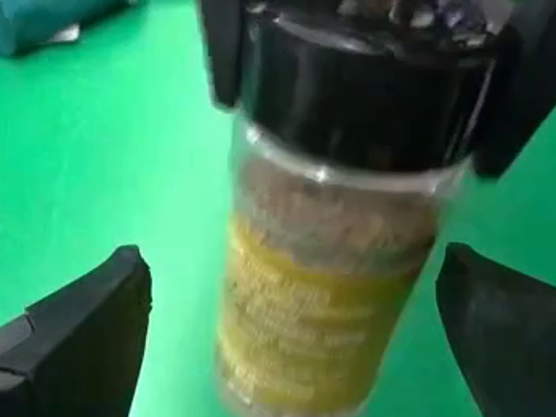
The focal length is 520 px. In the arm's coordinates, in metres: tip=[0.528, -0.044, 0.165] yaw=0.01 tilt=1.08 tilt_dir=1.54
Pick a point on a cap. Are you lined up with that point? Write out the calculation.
Cap: pixel (369, 68)
Spot straight below the gripper: (293, 274)
Error right in the image ~ 0.003 m
Error up in the image ~ 0.000 m
Image right, in the arm's axes = (cos(yaw), sin(yaw)) = (cos(0.01), sin(0.01)) = (1.000, 0.010)
Image up, in the arm's axes = (-sin(yaw), cos(yaw)) = (-0.010, 1.000)
Move = error right * image right + error up * image up = 0.003 * (1.000, 0.010) + 0.000 * (-0.010, 1.000) = (0.003, 0.000) m
Target = tip + move = (0.528, -0.044) + (0.003, 0.000) = (0.531, -0.044) m
Length of the move = sqrt(0.003**2 + 0.000**2) = 0.003 m
Lined up (within 0.02 m)? 0.003 < 0.02, so yes
